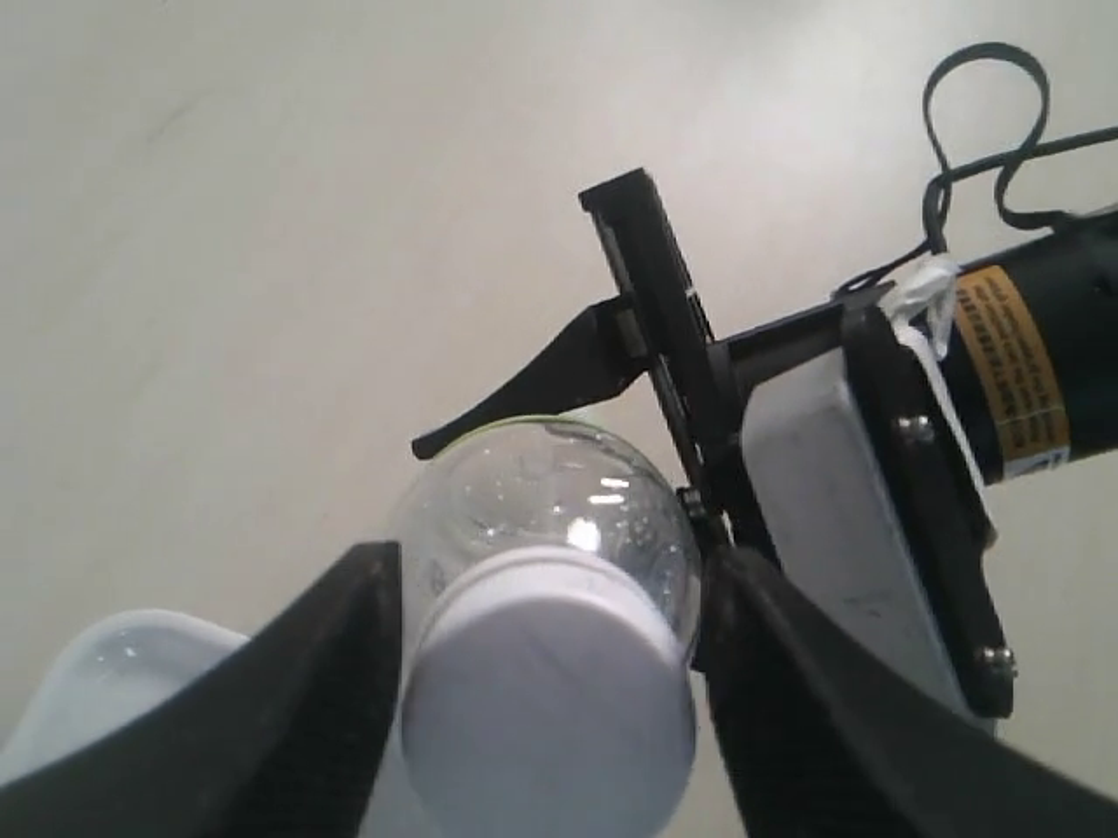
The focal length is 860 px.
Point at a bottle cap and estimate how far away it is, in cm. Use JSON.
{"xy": [549, 711], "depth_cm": 11.4}
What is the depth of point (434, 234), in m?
0.387
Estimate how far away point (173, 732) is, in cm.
7.2
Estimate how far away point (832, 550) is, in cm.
15.8
